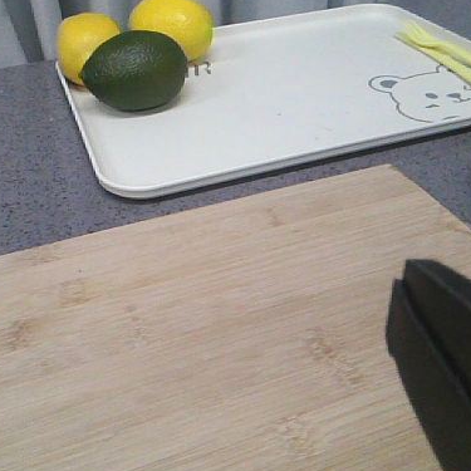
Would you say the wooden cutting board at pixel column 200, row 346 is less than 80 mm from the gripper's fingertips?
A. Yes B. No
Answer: B. No
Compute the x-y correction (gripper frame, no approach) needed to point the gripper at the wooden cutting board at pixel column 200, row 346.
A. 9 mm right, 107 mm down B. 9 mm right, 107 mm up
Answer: A. 9 mm right, 107 mm down
